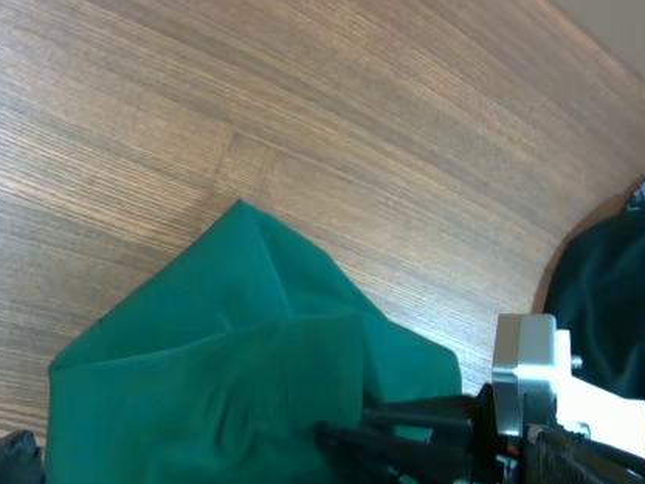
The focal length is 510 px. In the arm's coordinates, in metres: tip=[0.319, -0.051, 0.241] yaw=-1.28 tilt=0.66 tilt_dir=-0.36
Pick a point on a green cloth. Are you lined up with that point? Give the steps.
Green cloth: at (214, 334)
Where the gripper would land if lowered straight down: (124, 350)
Error right in the image ≈ 0.054 m
Error up in the image ≈ 0.010 m
Image right, in the arm's axes = (cos(yaw), sin(yaw)) = (cos(-1.28), sin(-1.28)) = (0.287, -0.958)
Image up, in the arm's axes = (-sin(yaw), cos(yaw)) = (0.958, 0.287)
Move = error right · image right + error up · image up = 0.054 · (0.287, -0.958) + 0.010 · (0.958, 0.287) = (0.025, -0.049) m
Target = tip + move = (0.319, -0.051) + (0.025, -0.049) = (0.344, -0.100) m
Distance to move = √(0.025² + (-0.049)²) = 0.055 m
Lined up (within 0.02 m)? 0.055 ≥ 0.02, so no
